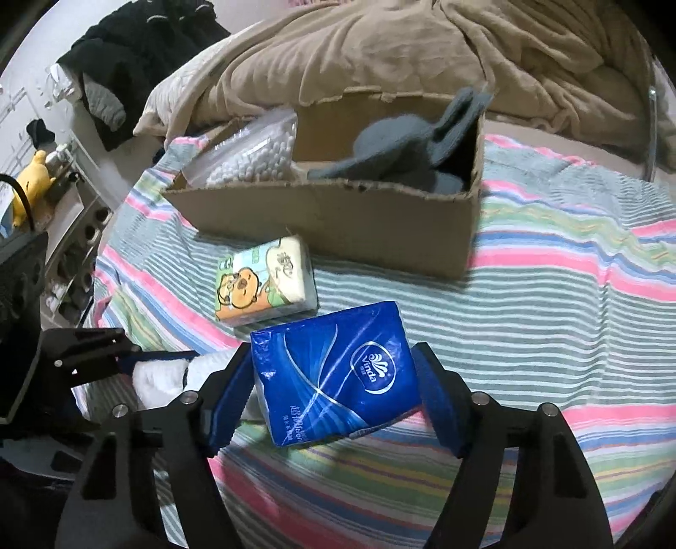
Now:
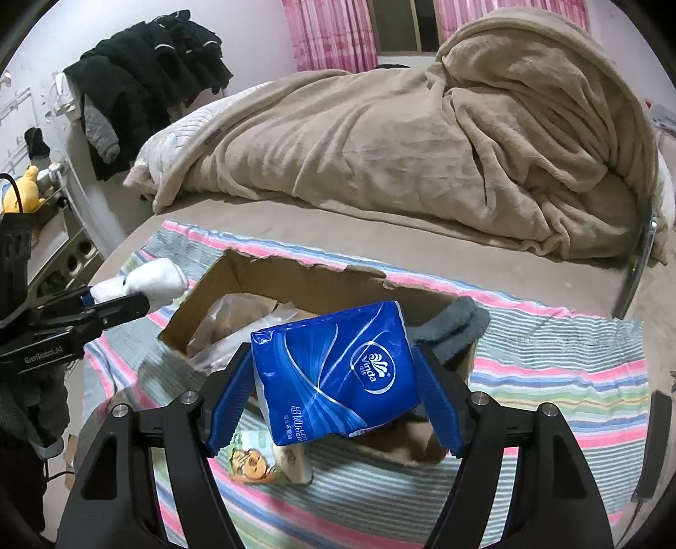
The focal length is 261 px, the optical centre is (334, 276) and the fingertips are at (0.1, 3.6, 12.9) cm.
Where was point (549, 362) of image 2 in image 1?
[577, 200]
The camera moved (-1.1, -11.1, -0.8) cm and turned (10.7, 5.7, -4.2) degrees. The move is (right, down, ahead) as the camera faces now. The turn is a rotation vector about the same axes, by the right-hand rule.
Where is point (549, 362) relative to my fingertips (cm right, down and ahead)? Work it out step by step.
Match in image 1: (577, 200)
Lens distortion: too large to triangulate
Depth by eye ≈ 19.0 cm
Right of the camera ≈ 22.3 cm
Down from the camera ≈ 8.9 cm
Offset = (right, down, depth) − fingertips = (22.3, 8.9, 19.0) − (0.1, 3.6, 12.9) = (22.2, 5.3, 6.1) cm
Between the fingers? no
